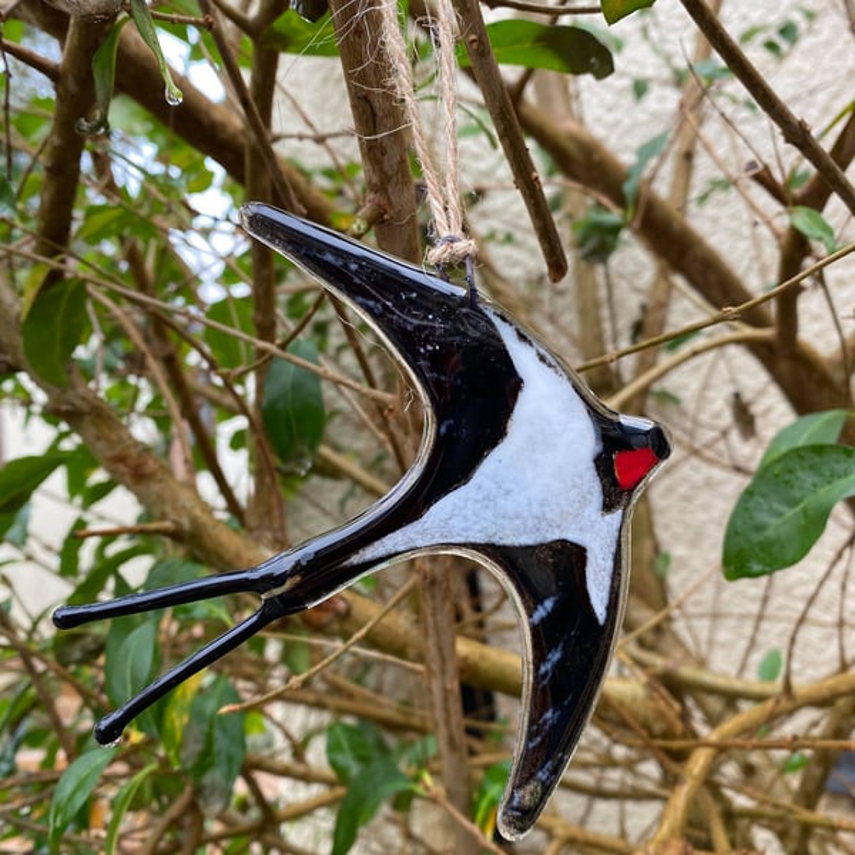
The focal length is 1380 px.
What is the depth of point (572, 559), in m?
0.283
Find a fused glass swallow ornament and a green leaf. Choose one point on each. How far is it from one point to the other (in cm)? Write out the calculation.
Fused glass swallow ornament: at (460, 499), depth: about 27.8 cm
Green leaf: at (546, 49), depth: about 36.4 cm
Offset across the image: about 11.7 cm
Depth offset = 36.4 - 27.8 = 8.6 cm
Distance = sqrt(offset across the image^2 + depth offset^2) = sqrt(11.7^2 + 8.6^2) = 14.5 cm
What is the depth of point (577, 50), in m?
0.361
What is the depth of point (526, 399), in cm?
28.1
